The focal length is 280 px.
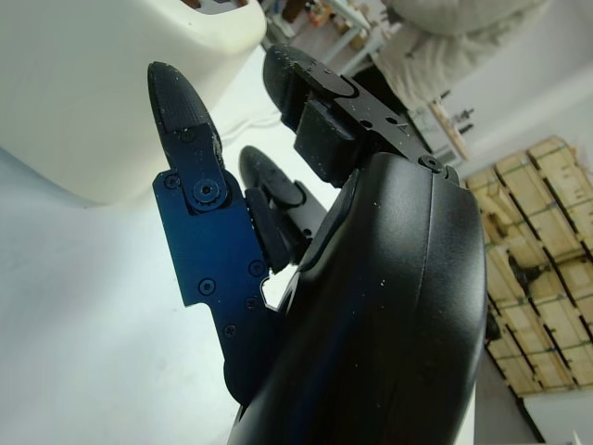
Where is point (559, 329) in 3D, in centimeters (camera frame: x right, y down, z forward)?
(239.4, 97.9, 240.4)

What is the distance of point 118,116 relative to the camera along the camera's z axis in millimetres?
145

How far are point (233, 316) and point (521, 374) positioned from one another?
385.5 centimetres

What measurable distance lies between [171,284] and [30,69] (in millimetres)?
158

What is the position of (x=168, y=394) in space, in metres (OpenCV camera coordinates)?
(-0.080, 0.117, 0.185)

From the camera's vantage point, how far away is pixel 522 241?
2.538 m

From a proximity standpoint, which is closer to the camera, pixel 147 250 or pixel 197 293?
pixel 197 293

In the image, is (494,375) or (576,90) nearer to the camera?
(576,90)

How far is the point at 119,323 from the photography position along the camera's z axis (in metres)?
0.184

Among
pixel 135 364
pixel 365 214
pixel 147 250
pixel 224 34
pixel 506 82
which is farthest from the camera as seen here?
pixel 506 82

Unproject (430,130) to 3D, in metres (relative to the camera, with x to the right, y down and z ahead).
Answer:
(1.499, -0.937, 2.950)

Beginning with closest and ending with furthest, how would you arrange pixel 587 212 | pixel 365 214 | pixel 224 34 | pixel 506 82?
pixel 365 214 < pixel 224 34 < pixel 587 212 < pixel 506 82

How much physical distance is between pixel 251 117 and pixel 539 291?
319.9 centimetres

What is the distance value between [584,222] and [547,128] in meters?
0.948

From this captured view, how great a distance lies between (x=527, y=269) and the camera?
8.364ft

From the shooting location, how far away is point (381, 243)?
0.199ft

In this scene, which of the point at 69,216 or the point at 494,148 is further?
the point at 494,148

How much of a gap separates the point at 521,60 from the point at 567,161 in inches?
43.16

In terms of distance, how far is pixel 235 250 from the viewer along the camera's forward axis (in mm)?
75

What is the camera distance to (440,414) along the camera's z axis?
0.166 feet

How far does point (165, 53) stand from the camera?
12.1 centimetres

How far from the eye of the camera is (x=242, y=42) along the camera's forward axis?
0.147 metres

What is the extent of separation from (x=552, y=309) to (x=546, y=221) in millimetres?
778
